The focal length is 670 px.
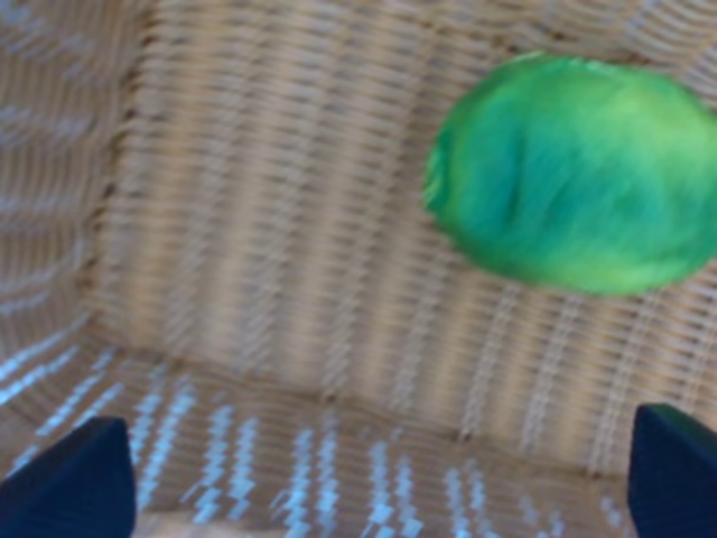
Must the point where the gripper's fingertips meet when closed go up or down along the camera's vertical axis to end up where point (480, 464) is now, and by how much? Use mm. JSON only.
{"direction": "down", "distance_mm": 32}

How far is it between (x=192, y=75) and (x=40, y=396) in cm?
10.2

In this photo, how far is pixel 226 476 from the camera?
184 mm

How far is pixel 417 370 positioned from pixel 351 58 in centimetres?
10.2

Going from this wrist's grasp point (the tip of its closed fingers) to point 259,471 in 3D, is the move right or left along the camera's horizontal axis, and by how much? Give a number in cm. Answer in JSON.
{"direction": "left", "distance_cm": 3.2}

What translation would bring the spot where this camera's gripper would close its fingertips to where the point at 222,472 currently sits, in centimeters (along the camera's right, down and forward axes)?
(-4.1, 2.3, 6.5)

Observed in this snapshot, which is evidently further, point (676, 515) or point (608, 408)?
point (608, 408)

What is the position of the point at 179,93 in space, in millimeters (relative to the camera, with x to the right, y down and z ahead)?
(-54, -55, 206)

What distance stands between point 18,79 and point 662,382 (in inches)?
8.57

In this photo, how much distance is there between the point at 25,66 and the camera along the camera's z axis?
0.545ft

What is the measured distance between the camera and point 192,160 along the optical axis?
0.685 ft

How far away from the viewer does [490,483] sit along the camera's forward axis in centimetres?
21.5

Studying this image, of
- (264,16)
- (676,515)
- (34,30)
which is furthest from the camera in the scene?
(264,16)

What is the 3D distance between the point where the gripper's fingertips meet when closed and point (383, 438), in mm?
98

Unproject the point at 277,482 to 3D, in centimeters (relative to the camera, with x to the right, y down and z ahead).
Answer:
(-2.2, 5.8, 18.8)

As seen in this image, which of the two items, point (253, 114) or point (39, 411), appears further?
point (253, 114)

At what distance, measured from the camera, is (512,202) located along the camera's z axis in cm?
16.8

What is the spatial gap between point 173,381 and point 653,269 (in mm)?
141

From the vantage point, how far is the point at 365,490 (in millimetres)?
195

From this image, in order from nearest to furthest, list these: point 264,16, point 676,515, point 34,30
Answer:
1. point 676,515
2. point 34,30
3. point 264,16

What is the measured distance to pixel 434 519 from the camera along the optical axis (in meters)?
0.193

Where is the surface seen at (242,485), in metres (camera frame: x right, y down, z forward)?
(-0.031, 0.057, 0.183)

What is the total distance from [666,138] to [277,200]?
0.365ft

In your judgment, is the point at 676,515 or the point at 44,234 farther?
the point at 44,234

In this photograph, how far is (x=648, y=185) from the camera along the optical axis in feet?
0.540

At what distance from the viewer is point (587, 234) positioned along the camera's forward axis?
0.167 meters
